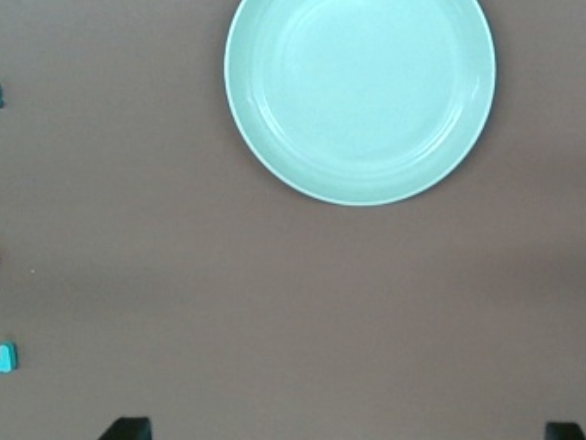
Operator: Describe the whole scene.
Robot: A shiny, light turquoise plate sits on a plain grey-brown surface, partly cut off by the top of the photo. Small bits of blue or teal objects show at the left edge. Two dark gripper tips poke in at the bottom.
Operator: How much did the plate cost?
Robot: Can't tell from the photo.
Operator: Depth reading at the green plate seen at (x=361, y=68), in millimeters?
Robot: Estimated at 503 millimeters.
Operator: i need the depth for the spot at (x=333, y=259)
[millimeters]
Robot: 554 millimeters from the camera.
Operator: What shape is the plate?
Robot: The plate is round.
